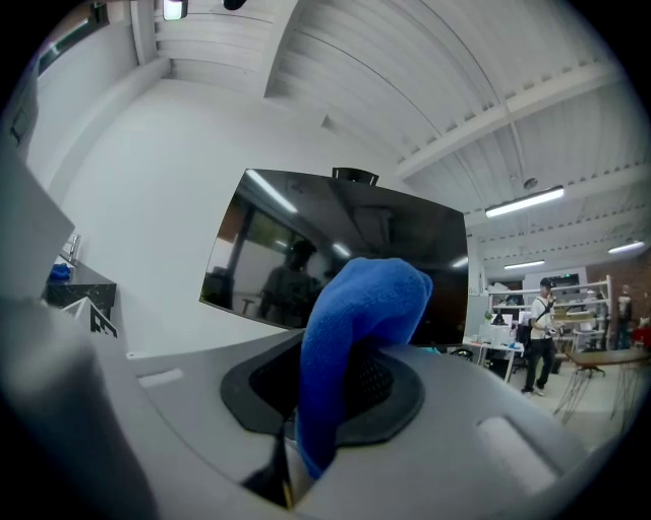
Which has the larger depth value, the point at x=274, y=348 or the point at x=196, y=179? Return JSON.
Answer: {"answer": "point at x=196, y=179"}
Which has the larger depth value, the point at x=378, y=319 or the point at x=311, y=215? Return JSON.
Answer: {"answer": "point at x=311, y=215"}
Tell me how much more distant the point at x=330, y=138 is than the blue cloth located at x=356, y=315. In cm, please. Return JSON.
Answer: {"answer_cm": 134.9}
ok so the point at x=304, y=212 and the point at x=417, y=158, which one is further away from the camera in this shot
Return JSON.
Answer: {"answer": "point at x=417, y=158"}
